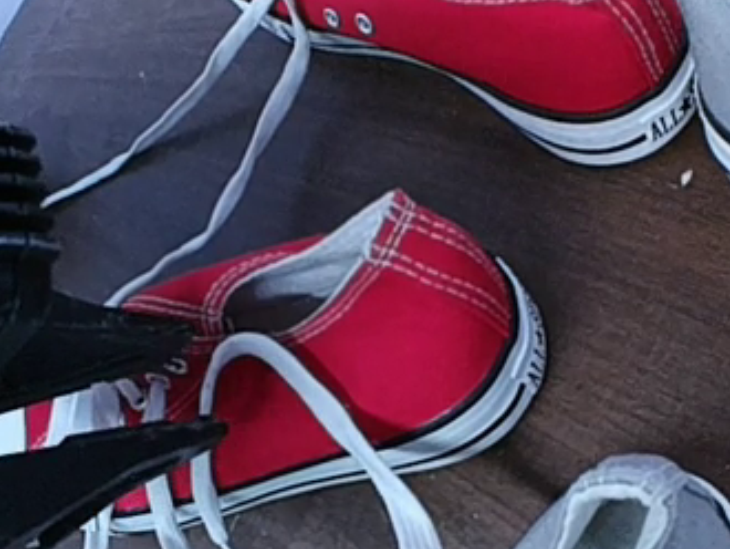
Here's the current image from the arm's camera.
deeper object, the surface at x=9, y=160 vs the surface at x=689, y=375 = the surface at x=689, y=375
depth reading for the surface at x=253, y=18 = 30 centimeters
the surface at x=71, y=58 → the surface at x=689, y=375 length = 44 centimeters
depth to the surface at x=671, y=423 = 19 centimeters
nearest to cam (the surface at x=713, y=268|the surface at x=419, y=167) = the surface at x=713, y=268
